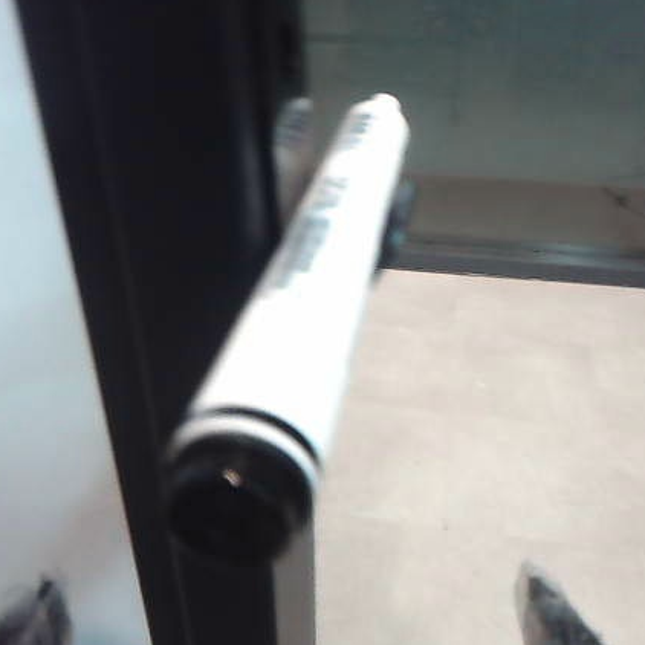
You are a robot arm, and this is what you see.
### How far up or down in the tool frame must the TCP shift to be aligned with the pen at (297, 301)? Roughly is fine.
Up by 0.04 metres

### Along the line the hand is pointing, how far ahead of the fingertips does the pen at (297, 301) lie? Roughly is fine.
Roughly 0.01 metres

